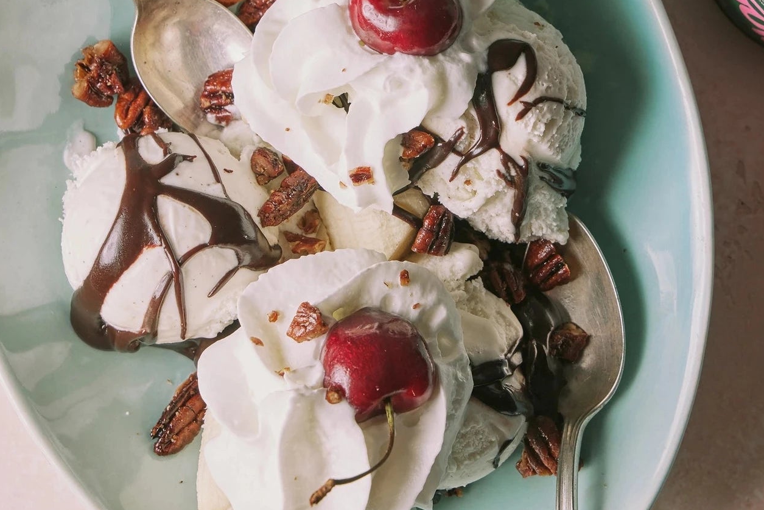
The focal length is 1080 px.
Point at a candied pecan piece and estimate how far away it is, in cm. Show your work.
Position in the image: (179, 418)
Endpoints: (162, 454), (195, 373)
Size in pixels = √((195 − 162)² + (454 − 373)²) = 87 px
Physical size ≈ 2.2 cm
Distance = focal length × physical size / size in pixels = 1080 × 2.2 / 87 = 27.3 cm
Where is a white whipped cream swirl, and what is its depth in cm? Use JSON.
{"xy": [342, 63], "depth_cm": 23.3}
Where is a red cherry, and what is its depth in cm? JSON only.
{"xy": [404, 10], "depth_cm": 22.4}
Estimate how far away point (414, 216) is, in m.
0.27
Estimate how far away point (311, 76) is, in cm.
23.5
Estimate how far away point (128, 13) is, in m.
0.28
